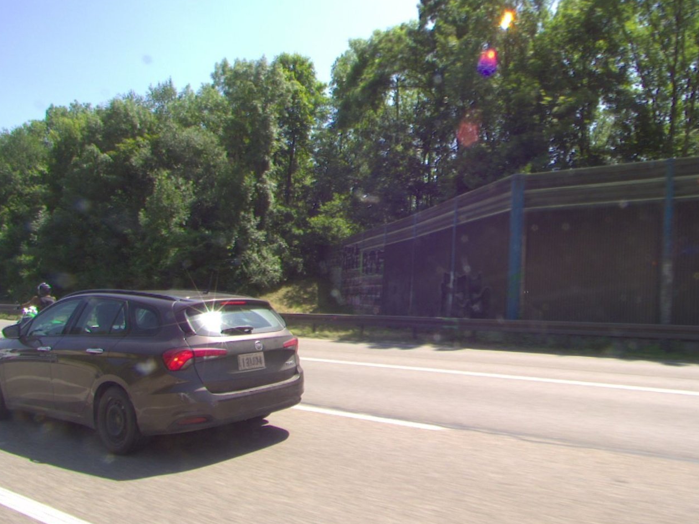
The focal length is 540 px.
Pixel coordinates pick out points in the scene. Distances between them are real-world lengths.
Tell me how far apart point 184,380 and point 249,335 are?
0.65 metres

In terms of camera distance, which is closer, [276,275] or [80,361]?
[80,361]

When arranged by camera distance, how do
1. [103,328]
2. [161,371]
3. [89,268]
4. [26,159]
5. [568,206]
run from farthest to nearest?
1. [26,159]
2. [89,268]
3. [568,206]
4. [103,328]
5. [161,371]

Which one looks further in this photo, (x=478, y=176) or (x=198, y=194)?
(x=198, y=194)

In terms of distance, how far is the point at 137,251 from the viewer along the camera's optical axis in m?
38.7

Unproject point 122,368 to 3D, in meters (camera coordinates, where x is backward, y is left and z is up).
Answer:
(-5.20, 2.03, -0.93)

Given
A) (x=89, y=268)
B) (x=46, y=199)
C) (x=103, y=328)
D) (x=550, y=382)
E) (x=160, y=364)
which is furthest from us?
(x=46, y=199)

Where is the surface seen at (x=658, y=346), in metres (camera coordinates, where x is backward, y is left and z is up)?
(-12.42, -7.55, -1.98)

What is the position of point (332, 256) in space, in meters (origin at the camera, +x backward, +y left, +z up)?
(-38.30, 1.10, 0.37)

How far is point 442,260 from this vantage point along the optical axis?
20.5 meters

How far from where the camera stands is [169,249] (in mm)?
37041

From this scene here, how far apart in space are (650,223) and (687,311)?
233 centimetres

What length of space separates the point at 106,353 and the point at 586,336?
11.5m

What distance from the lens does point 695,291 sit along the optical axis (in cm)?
1248

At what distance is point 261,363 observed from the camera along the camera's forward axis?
5.19 metres

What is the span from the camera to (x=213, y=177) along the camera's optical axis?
40.7 metres

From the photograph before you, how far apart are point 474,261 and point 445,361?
7025 mm

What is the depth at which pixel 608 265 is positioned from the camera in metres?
13.9

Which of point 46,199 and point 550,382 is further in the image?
point 46,199

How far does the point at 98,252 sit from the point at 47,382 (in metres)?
36.1

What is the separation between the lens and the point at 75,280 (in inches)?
1655

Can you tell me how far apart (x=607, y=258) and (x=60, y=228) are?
40790 mm

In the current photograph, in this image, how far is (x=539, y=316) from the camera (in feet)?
49.1
